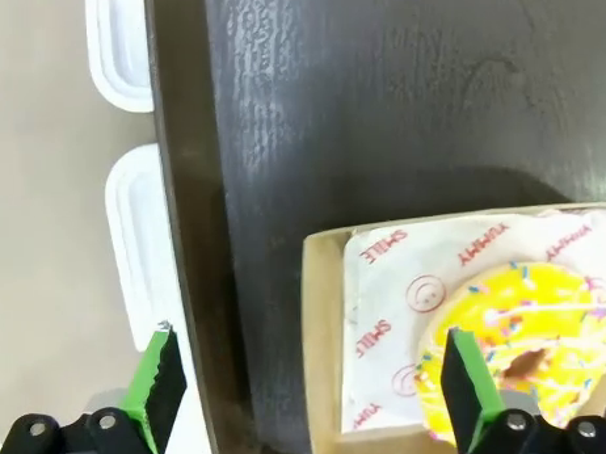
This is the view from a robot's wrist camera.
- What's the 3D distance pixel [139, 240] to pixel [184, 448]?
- about 22.9 centimetres
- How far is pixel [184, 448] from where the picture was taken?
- about 45.1 centimetres
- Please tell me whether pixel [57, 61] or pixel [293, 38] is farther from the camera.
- pixel [57, 61]
